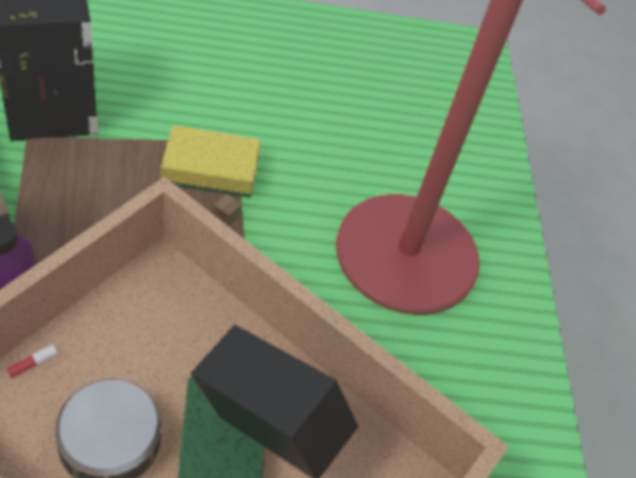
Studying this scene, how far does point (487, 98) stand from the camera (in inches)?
42.03

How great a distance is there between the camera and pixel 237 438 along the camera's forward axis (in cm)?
69.5

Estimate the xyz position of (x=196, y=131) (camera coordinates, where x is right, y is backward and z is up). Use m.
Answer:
(-0.136, -0.905, 0.119)

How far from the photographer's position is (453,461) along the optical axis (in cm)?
72.1

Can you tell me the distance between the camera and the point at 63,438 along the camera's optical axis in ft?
2.179

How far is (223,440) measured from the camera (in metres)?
0.693

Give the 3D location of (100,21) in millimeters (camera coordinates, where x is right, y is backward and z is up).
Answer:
(-282, -1043, 280)

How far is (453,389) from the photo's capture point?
2.606ft

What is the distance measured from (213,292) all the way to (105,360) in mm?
123

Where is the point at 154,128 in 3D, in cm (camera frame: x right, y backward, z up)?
(-19.0, -94.3, 12.8)

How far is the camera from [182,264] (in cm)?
82.7

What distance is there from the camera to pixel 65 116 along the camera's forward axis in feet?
2.910

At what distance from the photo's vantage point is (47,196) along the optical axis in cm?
85.6
